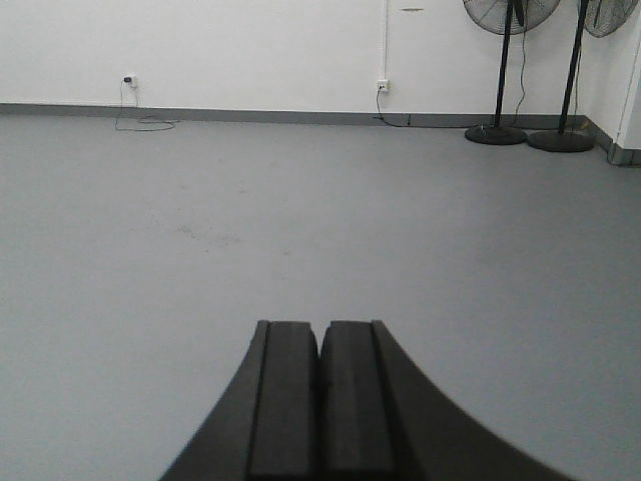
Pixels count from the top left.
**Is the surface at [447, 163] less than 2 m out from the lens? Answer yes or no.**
no

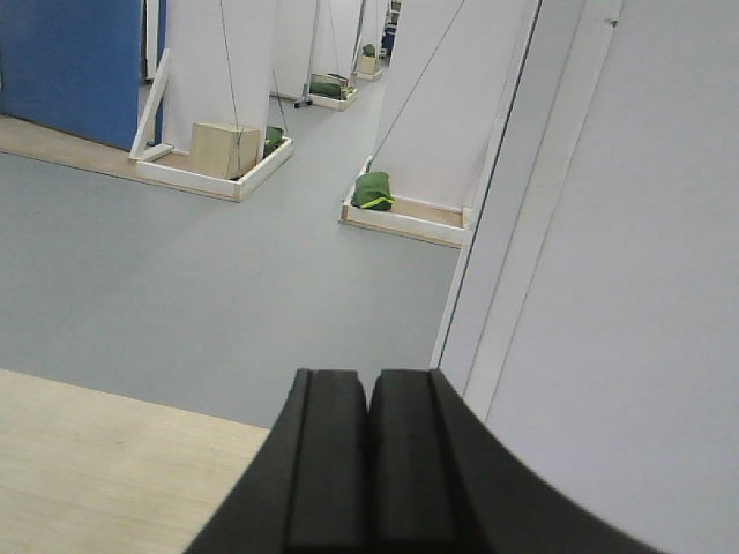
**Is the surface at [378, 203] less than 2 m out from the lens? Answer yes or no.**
no

